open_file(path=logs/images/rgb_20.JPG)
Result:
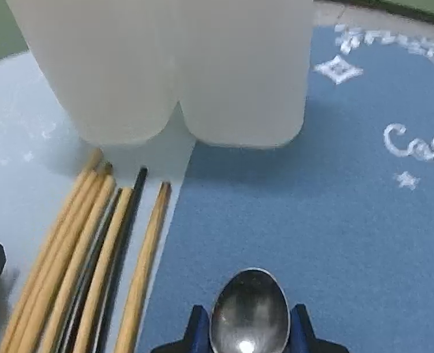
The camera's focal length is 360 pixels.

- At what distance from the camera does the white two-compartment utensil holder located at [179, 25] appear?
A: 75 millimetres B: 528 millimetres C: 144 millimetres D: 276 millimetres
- C
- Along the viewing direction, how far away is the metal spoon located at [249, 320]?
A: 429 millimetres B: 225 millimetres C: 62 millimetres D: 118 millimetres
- D
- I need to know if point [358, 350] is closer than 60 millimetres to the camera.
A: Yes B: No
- B
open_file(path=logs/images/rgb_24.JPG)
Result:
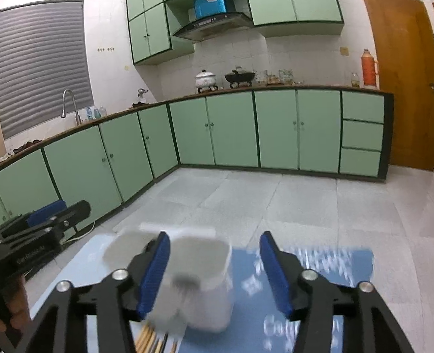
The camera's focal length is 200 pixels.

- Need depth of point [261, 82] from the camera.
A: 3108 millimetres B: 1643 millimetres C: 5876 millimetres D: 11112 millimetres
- B
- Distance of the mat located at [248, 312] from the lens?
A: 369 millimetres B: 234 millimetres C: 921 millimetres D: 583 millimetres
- B
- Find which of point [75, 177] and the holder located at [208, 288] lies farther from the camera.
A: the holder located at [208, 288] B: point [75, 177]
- B
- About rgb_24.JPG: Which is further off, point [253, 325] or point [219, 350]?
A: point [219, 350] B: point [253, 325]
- B
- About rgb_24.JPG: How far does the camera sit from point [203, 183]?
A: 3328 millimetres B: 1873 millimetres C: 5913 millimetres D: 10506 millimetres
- B
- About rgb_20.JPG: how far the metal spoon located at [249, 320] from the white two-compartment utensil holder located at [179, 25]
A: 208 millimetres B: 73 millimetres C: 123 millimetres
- C
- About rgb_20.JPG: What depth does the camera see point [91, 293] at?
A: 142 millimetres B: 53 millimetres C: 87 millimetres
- A
